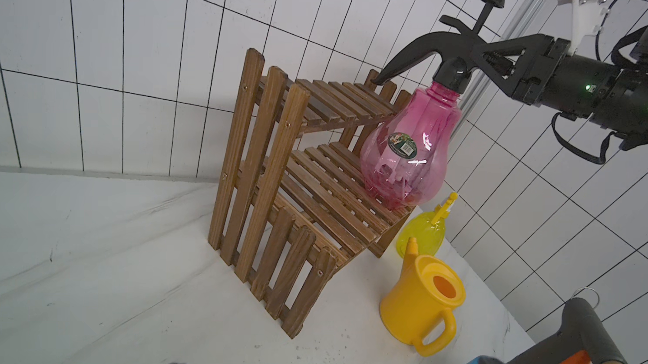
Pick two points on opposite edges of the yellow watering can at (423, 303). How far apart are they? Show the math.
Physical size: about 13.8 cm
Opposite edges: (406, 343), (442, 262)
Size in the image = sqrt((442 - 406)^2 + (343 - 262)^2) = 89 px
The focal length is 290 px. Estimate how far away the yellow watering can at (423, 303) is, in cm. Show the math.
Depth = focal length * physical size / size in the image = 290 * 13.8 / 89 = 45.0 cm
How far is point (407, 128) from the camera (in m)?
0.42
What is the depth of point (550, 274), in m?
0.67
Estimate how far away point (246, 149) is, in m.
0.51
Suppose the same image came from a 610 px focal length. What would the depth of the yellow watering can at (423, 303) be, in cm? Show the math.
Depth = focal length * physical size / size in the image = 610 * 13.8 / 89 = 94.6 cm
